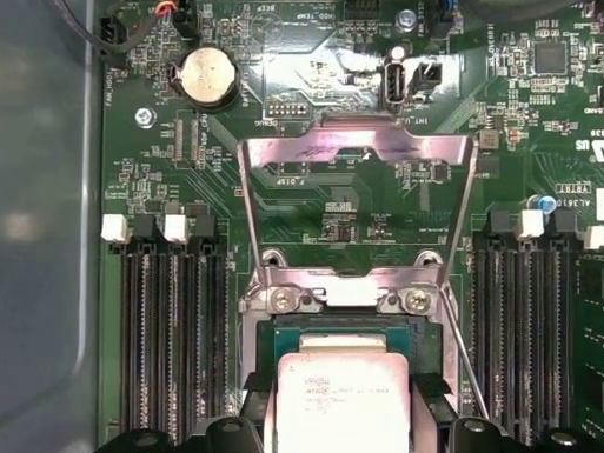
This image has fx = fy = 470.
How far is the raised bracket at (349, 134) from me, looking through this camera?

165 mm

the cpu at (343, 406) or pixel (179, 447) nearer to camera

pixel (179, 447)

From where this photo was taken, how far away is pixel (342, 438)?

142 mm

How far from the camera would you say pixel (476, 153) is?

164 mm

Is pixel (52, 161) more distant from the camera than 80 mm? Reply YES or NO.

YES

